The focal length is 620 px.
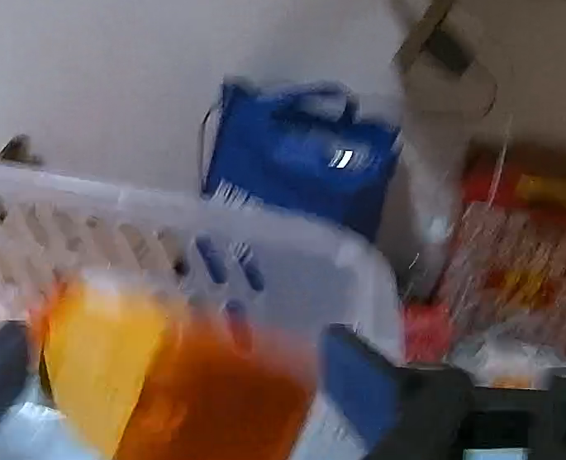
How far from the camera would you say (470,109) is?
83.2cm

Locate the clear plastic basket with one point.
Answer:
(267,246)

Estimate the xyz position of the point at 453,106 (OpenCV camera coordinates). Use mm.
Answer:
(243, -168, 834)

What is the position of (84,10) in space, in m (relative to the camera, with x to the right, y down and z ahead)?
(-0.292, -0.331, 0.848)

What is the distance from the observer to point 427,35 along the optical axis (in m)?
0.781

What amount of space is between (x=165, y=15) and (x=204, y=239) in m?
0.687

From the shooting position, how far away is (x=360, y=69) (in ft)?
2.763

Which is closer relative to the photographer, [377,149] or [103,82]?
[377,149]

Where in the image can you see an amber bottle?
(184, 394)

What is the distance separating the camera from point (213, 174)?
2.740ft

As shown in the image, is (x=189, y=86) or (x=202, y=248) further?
(x=189, y=86)

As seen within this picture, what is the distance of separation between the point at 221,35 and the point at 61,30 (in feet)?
0.833

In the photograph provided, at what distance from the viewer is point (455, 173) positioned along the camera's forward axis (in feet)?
2.898

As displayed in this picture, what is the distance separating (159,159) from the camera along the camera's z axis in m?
0.936

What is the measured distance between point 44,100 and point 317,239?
814 mm

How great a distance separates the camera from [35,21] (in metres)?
0.863

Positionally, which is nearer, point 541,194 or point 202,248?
point 202,248

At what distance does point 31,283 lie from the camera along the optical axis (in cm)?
26.0

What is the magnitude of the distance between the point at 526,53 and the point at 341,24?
0.268m
